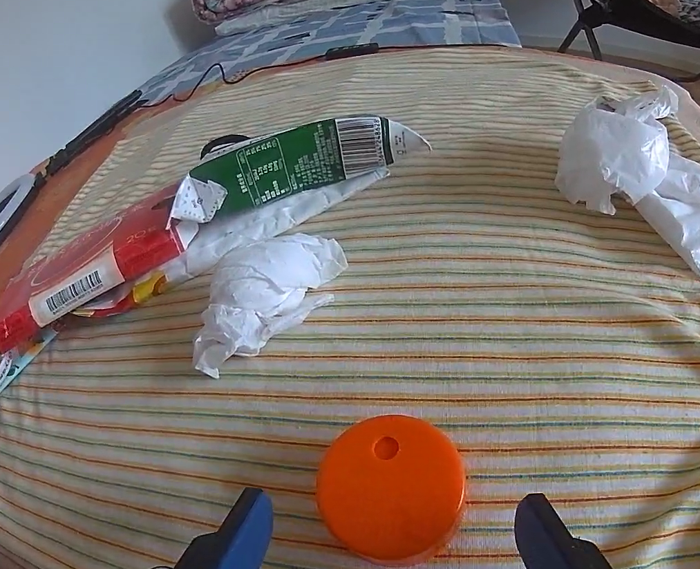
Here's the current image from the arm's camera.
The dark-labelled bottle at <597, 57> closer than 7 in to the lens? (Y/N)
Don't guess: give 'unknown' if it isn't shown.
unknown
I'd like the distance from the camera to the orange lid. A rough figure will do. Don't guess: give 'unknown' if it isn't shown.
4 in
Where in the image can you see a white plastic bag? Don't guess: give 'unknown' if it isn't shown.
<648, 171>
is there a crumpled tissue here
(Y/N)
Y
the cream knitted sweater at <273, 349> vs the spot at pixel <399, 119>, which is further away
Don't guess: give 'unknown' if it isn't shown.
unknown
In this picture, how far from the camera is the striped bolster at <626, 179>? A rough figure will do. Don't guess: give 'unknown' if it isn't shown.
unknown
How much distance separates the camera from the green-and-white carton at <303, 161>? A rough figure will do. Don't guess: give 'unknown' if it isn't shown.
9 in
